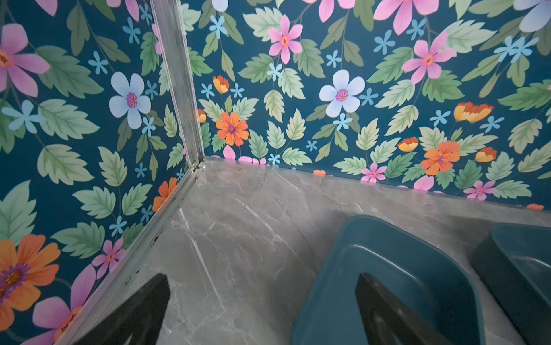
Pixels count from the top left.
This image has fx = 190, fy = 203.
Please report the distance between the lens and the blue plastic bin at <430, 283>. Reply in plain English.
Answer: Maybe 286 mm.
